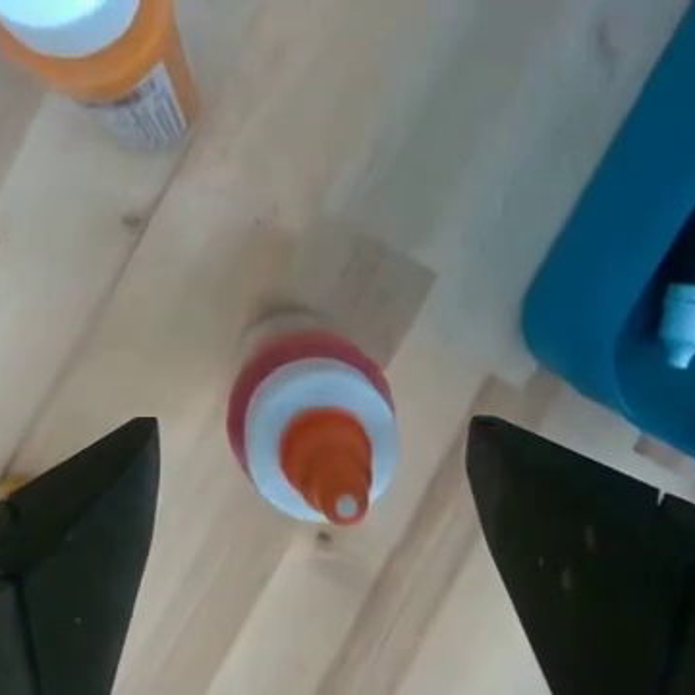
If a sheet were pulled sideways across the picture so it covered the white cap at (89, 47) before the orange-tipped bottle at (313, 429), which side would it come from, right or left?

Left

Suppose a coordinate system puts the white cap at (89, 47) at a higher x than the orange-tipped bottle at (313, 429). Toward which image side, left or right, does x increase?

Left

